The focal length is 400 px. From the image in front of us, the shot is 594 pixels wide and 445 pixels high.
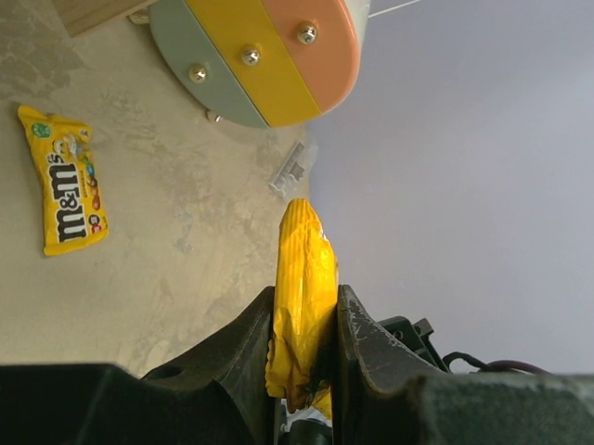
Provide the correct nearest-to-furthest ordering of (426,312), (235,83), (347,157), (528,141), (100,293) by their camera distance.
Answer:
1. (100,293)
2. (235,83)
3. (528,141)
4. (426,312)
5. (347,157)

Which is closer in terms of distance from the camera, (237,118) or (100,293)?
(100,293)

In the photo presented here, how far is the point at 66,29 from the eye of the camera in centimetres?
42.1

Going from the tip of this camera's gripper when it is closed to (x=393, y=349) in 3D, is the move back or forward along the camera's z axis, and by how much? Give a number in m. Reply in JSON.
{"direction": "back", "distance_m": 0.065}

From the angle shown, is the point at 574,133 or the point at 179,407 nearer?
the point at 179,407

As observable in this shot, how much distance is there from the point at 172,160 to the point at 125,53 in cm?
13.2

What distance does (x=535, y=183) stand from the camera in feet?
2.10

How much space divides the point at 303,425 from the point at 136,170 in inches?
15.18

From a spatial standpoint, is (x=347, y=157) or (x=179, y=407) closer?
(x=179, y=407)

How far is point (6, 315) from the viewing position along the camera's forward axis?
0.35 m

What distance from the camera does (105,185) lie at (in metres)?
0.44

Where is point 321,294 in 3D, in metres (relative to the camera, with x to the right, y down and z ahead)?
(0.007, 0.021, 0.117)

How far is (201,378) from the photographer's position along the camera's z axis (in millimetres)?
67

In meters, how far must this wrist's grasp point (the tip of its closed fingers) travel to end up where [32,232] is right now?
0.33

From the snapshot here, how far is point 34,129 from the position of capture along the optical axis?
36.9cm

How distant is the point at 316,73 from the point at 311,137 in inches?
13.88

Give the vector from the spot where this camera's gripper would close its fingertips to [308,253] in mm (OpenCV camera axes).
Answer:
(-1, -17, -27)

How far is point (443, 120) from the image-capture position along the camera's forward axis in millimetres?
734

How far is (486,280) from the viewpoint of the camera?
26.38 inches

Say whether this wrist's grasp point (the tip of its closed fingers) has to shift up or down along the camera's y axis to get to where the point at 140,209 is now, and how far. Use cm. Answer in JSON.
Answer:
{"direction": "up", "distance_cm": 4.2}

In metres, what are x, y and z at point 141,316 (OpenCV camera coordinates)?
(-0.174, 0.106, 0.462)

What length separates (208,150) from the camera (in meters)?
0.58

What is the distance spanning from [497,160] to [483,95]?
125 millimetres

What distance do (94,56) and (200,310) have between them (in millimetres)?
322

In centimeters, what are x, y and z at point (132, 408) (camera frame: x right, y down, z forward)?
(-1.5, 1.7, 3.7)

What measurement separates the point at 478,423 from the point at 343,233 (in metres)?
0.80

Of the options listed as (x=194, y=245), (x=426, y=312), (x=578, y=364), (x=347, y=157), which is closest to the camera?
(x=194, y=245)
